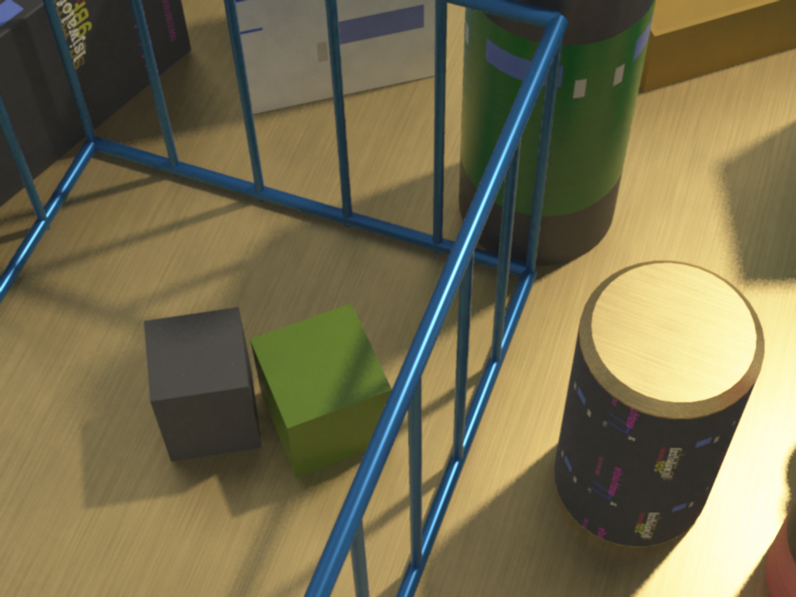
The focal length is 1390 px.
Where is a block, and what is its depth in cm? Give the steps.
Location: (202, 384)
Endpoints: (149, 392), (252, 377)
Size in the image = √((252 - 149)² + (392 - 377)²) = 104 px
True size ≈ 4.2 cm
Depth = focal length × true size / size in the image = 1390 × 4.2 / 104 = 56.1 cm
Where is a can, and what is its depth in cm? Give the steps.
Location: (654, 399)
Endpoints: (570, 370), (733, 436)
Size in the image = √((733 - 570)² + (436 - 370)²) = 176 px
True size ≈ 6.4 cm
Depth = focal length × true size / size in the image = 1390 × 6.4 / 176 = 50.5 cm
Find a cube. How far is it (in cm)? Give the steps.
Location: (321, 387)
Endpoints: (300, 321), (351, 456)
Size in the image = √((351 - 300)² + (456 - 321)²) = 144 px
True size ≈ 6.4 cm
Depth = focal length × true size / size in the image = 1390 × 6.4 / 144 = 61.8 cm
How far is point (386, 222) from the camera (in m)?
0.661
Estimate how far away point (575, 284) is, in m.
0.650
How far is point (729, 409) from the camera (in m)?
0.483
